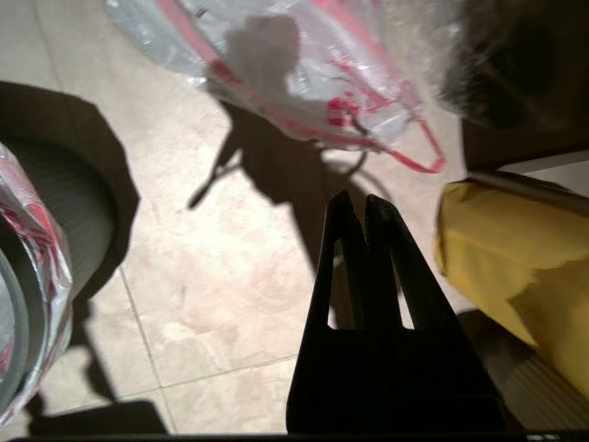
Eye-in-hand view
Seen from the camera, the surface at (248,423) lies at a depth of 65.4 centimeters.
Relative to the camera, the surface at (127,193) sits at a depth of 54.3 centimeters.
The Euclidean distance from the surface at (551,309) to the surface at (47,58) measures 65.2 centimeters.
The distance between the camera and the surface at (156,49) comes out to 44.8 centimeters.
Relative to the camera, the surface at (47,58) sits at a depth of 49.2 centimeters.
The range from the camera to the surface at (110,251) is 55.9 centimeters.
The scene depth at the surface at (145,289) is 57.7 centimeters.
